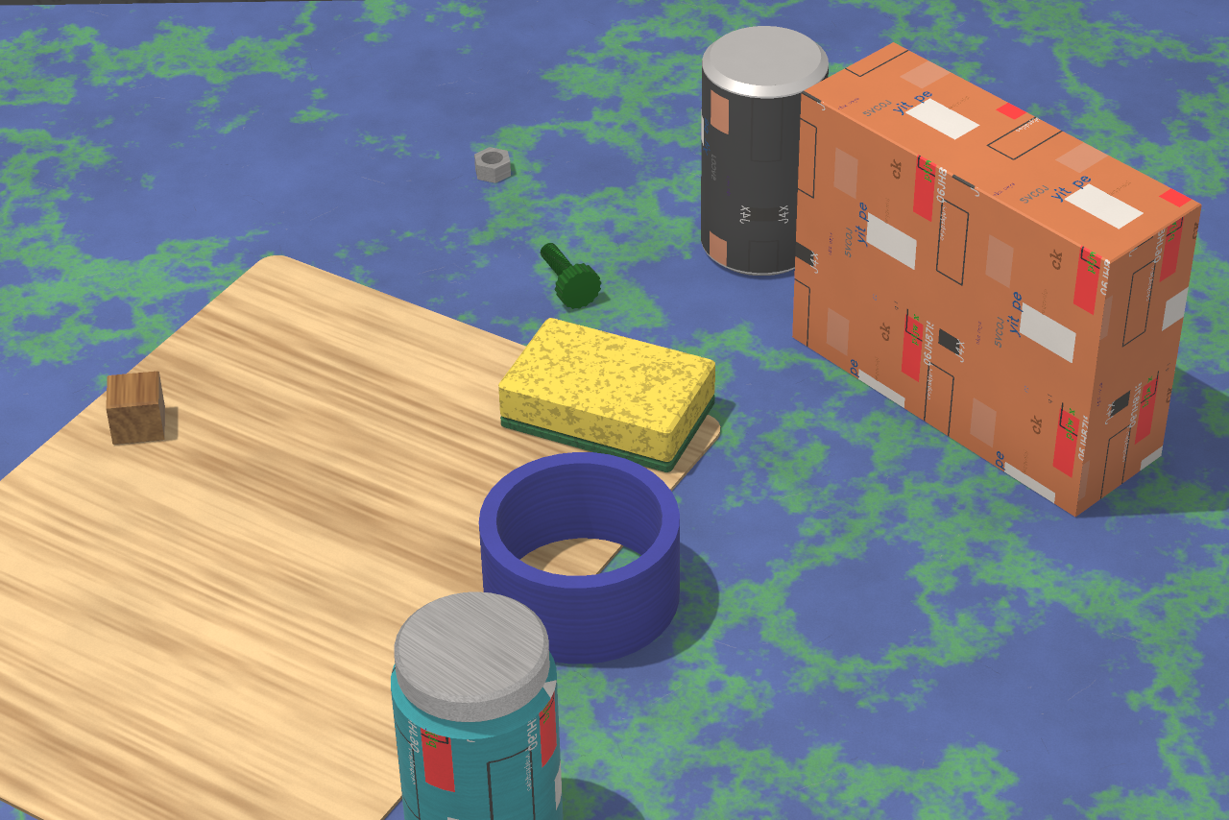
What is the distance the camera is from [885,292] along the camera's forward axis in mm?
1265

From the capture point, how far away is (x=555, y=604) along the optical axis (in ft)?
3.733

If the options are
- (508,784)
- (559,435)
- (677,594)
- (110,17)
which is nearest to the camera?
(508,784)

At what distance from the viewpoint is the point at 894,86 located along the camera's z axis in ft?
4.084

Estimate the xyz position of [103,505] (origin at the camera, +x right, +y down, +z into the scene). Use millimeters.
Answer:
(-250, 47, 1248)

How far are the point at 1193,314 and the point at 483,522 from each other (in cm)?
42.6

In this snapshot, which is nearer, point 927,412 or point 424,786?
point 424,786

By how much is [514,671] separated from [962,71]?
665 millimetres

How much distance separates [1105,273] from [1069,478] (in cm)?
12.6

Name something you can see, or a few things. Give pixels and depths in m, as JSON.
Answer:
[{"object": "nut", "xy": [493, 164], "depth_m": 1.452}, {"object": "jar", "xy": [476, 711], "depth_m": 0.997}]

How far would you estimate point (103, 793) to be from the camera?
1.106 meters

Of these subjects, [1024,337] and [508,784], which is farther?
[1024,337]

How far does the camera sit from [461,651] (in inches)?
39.85

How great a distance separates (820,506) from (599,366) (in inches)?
5.24

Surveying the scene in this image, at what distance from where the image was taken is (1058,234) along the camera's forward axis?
115.1cm

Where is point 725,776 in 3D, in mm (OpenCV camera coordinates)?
(48, 160, 1111)

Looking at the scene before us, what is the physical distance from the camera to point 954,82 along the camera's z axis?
49.11 inches

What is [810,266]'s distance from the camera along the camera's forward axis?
1302 mm
